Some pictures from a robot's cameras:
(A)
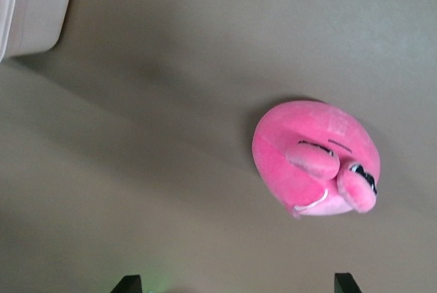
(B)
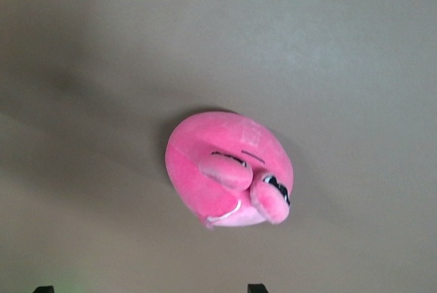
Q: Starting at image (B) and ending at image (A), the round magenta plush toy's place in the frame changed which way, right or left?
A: right
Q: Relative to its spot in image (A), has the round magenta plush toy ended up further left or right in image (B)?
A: left
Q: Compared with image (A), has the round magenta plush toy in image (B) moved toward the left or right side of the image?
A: left
